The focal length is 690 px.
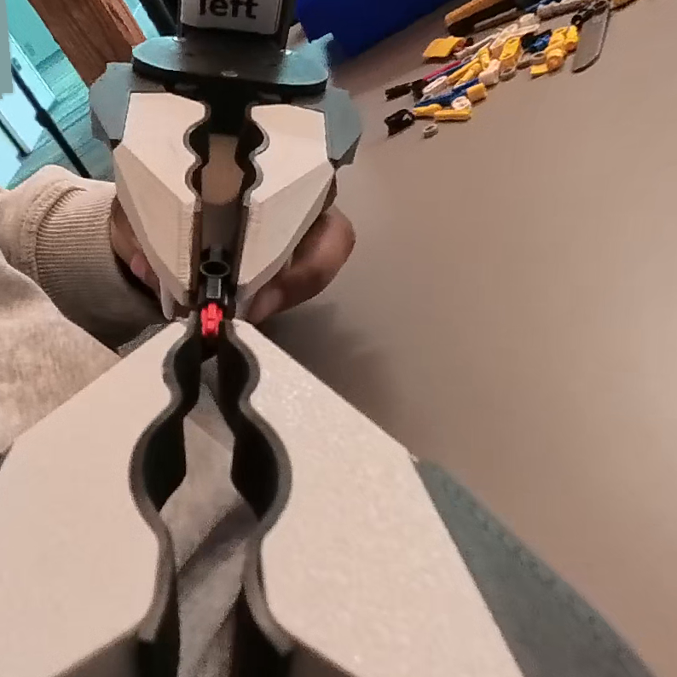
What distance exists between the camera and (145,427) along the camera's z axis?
0.10 meters

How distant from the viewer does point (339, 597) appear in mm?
74

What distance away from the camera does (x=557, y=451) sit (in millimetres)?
204

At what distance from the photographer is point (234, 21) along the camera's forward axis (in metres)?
0.27

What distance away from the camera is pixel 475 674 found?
6.8 centimetres

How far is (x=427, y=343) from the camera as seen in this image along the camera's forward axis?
262 mm
